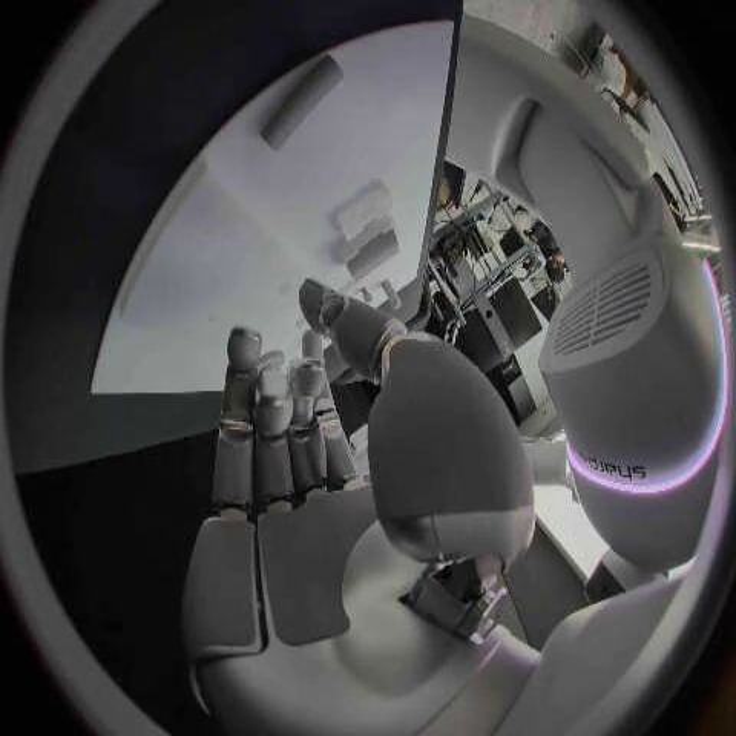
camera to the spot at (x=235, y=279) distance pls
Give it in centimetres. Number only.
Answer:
15.7
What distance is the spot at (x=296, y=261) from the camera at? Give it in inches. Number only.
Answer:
7.5
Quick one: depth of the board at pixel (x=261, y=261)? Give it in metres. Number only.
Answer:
0.161
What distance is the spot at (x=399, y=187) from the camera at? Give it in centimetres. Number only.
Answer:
18.1
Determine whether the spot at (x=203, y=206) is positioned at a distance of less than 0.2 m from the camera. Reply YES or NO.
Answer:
YES
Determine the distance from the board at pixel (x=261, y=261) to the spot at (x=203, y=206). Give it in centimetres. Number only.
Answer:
7.1
